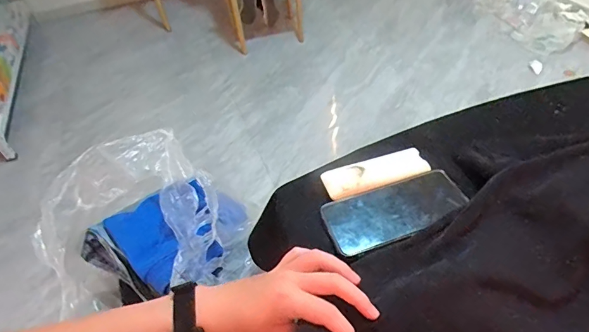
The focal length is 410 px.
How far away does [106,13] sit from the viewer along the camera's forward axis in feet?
6.393

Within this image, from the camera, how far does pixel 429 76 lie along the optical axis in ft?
6.600

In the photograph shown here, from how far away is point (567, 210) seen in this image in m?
0.394

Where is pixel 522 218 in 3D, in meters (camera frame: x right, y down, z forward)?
(0.225, 0.052, 0.408)

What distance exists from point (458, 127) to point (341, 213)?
22.0 cm

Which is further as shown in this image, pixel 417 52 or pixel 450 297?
pixel 417 52

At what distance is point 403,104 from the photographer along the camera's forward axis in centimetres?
193.5

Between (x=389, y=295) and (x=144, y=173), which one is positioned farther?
(x=144, y=173)

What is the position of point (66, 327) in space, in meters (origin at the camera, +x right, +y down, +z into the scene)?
(-0.205, 0.146, 0.371)

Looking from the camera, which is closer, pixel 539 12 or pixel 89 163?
pixel 89 163

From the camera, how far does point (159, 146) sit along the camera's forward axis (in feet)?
2.881

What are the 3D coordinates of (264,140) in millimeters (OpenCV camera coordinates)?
(-125, -107, 1714)

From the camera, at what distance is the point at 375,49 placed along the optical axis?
2.234 meters

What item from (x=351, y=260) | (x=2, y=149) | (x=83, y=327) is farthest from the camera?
(x=2, y=149)

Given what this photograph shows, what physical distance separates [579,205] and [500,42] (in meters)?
1.933

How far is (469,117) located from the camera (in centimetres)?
59.2

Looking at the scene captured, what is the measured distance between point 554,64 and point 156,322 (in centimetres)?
217.5

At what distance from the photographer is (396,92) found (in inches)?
76.23

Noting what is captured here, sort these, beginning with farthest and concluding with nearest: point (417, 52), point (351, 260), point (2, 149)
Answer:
1. point (417, 52)
2. point (2, 149)
3. point (351, 260)

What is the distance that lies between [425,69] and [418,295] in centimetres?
184.7

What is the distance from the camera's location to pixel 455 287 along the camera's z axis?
39.0 cm

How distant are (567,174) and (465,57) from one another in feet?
5.889

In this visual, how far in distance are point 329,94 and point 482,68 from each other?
77.6 centimetres
